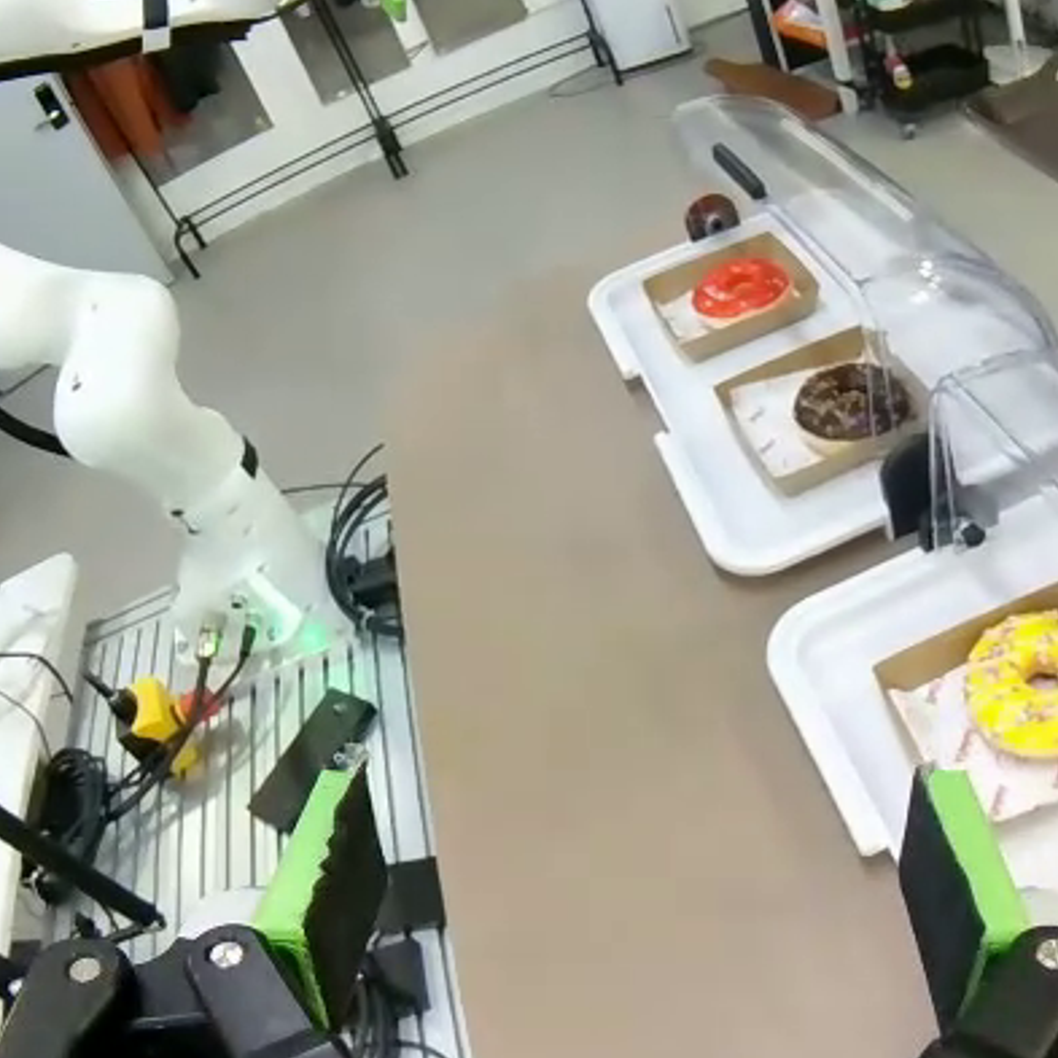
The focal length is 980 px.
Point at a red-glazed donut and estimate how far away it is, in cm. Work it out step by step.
Pixel: (741, 286)
Endpoints: (692, 303), (784, 272)
Size in the image = sqrt((784 - 692)^2 + (303 - 272)^2) = 97 px
Actual size: about 9.2 cm
Distance from the camera = focal length * actual size / size in the image = 980 * 9.2 / 97 = 92.9 cm
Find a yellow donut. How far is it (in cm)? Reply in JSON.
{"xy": [1040, 671], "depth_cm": 52.5}
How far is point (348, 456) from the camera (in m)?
2.548
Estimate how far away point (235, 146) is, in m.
3.921
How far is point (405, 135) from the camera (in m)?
4.106
